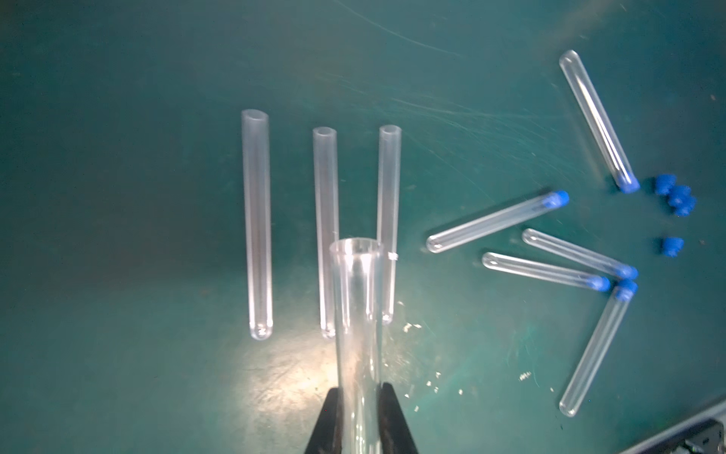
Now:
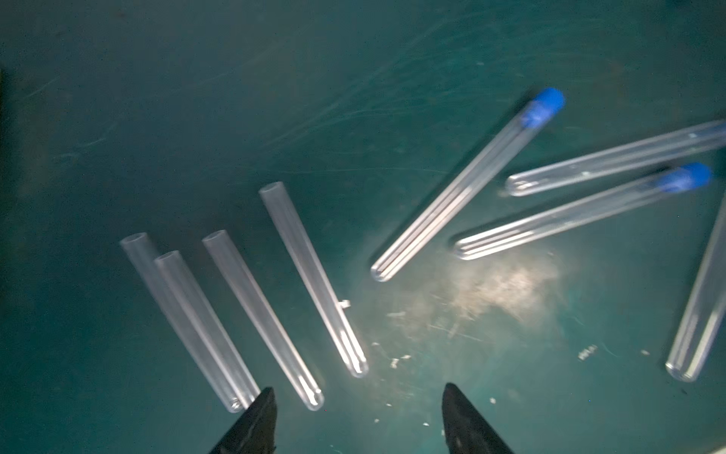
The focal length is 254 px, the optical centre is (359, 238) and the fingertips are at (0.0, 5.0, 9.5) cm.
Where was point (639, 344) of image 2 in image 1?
[550, 381]
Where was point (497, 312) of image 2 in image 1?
[486, 319]
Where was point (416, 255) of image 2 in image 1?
[459, 246]
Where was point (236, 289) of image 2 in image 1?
[319, 191]
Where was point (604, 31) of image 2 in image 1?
[585, 181]
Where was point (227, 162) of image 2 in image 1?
[362, 88]
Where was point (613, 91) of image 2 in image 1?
[582, 214]
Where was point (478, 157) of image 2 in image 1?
[514, 206]
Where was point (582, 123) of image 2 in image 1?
[564, 223]
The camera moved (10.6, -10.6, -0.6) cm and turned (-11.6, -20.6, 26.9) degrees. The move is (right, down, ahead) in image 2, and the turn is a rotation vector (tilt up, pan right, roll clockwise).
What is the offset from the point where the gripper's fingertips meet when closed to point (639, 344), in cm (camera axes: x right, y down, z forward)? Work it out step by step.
Same point in image 1: (550, 381)
Lens distortion: small
Without the rotation = (550, 381) rotated by (11.6, 20.6, -26.9) degrees = (794, 207)
Parallax in x = 794 - 639 = 155 px
Pixels from centre = 794 - 359 = 435 px
Depth = (focal length × move right - pixels from centre × move ahead) / parallax = (254 × 10.6 - 435 × (-0.6)) / 155 = (2692.4 - (-261)) / 155 = 2953.4 / 155 = 19.1 cm
Right of the camera ≈ 21.1 cm
Down from the camera ≈ 7.4 cm
From the fingertips = (right, down, depth) - fingertips = (21.1, 7.4, 19.1) - (0.0, 5.0, 9.5) = (21.1, 2.4, 9.6) cm
Between the fingers? no
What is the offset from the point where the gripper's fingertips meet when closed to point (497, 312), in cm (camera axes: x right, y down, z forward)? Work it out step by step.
Same point in image 1: (486, 319)
Lens distortion: small
Without the rotation = (486, 319) rotated by (11.6, 20.6, -26.9) degrees = (645, 173)
Parallax in x = 645 - 497 = 148 px
Pixels from centre = 645 - 359 = 286 px
Depth = (focal length × move right - pixels from centre × move ahead) / parallax = (254 × 10.6 - 286 × (-0.6)) / 148 = (2692.4 - (-171.6)) / 148 = 2864 / 148 = 19.4 cm
Right of the camera ≈ 10.5 cm
Down from the camera ≈ 5.2 cm
From the fingertips = (right, down, depth) - fingertips = (10.5, 5.2, 19.4) - (0.0, 5.0, 9.5) = (10.5, 0.2, 9.9) cm
Between the fingers? no
